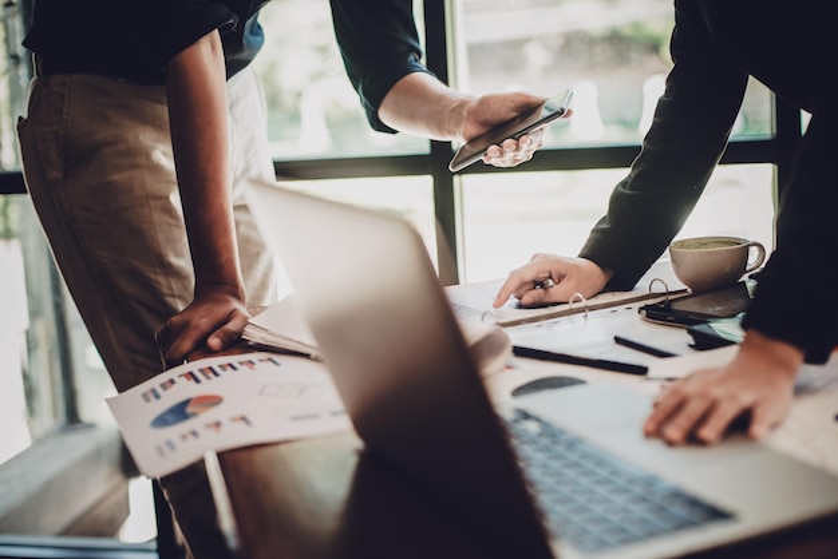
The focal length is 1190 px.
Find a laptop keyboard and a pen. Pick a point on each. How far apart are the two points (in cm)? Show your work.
Laptop keyboard: pixel (600, 490), depth: about 81.8 cm
Pen: pixel (580, 360), depth: about 110.4 cm
Difference in the image plane: about 7.4 cm
Depth difference = 110.4 - 81.8 = 28.6 cm
Distance = sqrt(difference in the image plane^2 + depth difference^2) = sqrt(7.4^2 + 28.6^2) = 29.5 cm
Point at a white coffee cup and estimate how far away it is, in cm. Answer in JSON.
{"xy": [714, 261], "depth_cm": 129.1}
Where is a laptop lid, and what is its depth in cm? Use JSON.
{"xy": [399, 357], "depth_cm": 81.3}
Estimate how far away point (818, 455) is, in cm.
86.0
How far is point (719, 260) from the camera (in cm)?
129.3
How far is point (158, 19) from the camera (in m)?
1.488
